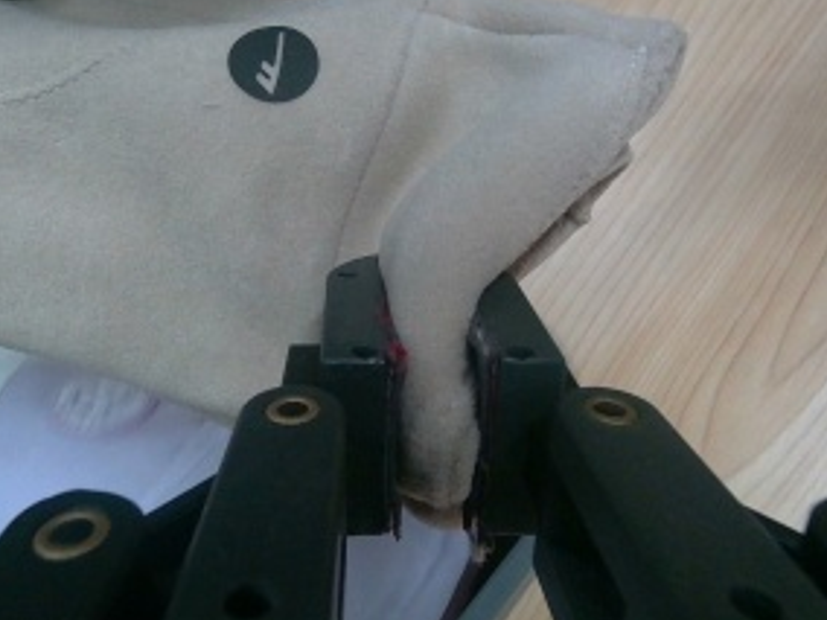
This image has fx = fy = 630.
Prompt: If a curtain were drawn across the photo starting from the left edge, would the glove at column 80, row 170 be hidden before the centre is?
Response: yes

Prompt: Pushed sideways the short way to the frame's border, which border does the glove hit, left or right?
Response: left

